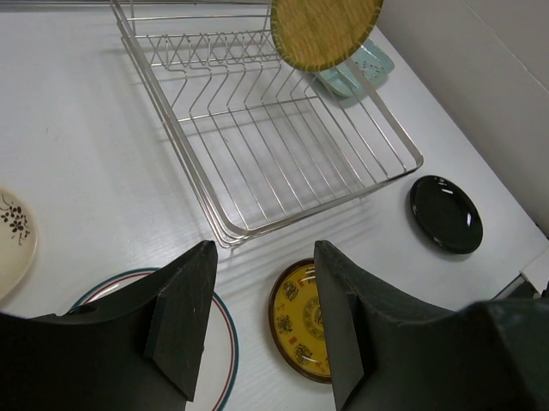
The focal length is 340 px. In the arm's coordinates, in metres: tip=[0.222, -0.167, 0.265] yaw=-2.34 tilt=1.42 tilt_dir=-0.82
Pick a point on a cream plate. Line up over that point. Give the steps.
Cream plate: at (18, 227)
Going straight down, the gripper lands at: (194, 339)
Error right in the picture ≈ -0.197 m
Error up in the picture ≈ 0.100 m
Picture right, in the arm's axes = (cos(yaw), sin(yaw)) = (cos(-2.34), sin(-2.34)) = (-0.696, -0.718)
Picture up, in the arm's axes = (-sin(yaw), cos(yaw)) = (0.718, -0.696)
Move = error right × picture right + error up × picture up = -0.197 × (-0.696, -0.718) + 0.100 × (0.718, -0.696) = (0.209, 0.072) m
New position = tip + move = (0.222, -0.167) + (0.209, 0.072) = (0.431, -0.095) m
Length of the move = √(0.209² + 0.072²) = 0.221 m
Lined up before the move (within 0.02 m)? 0.221 ≥ 0.02, so no
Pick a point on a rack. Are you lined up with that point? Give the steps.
Rack: at (273, 151)
Going straight down, the gripper lands at: (194, 339)
Error right in the picture ≈ 0.087 m
Error up in the picture ≈ 0.281 m
Picture right, in the arm's axes = (cos(yaw), sin(yaw)) = (cos(-2.34), sin(-2.34)) = (-0.696, -0.718)
Picture up, in the arm's axes = (-sin(yaw), cos(yaw)) = (0.718, -0.696)
Move = error right × picture right + error up × picture up = 0.087 × (-0.696, -0.718) + 0.281 × (0.718, -0.696) = (0.141, -0.258) m
New position = tip + move = (0.222, -0.167) + (0.141, -0.258) = (0.363, -0.425) m
Length of the move = √(0.141² + (-0.258)²) = 0.294 m
Lined up (within 0.02 m)? 0.294 ≥ 0.02, so no
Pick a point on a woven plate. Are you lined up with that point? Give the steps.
Woven plate: at (317, 33)
Going straight down, the gripper lands at: (194, 339)
Error right in the picture ≈ 0.105 m
Error up in the picture ≈ 0.386 m
Picture right, in the arm's axes = (cos(yaw), sin(yaw)) = (cos(-2.34), sin(-2.34)) = (-0.696, -0.718)
Picture up, in the arm's axes = (-sin(yaw), cos(yaw)) = (0.718, -0.696)
Move = error right × picture right + error up × picture up = 0.105 × (-0.696, -0.718) + 0.386 × (0.718, -0.696) = (0.204, -0.344) m
New position = tip + move = (0.222, -0.167) + (0.204, -0.344) = (0.426, -0.511) m
Length of the move = √(0.204² + (-0.344)²) = 0.400 m
Lined up (within 0.02 m)? 0.400 ≥ 0.02, so no
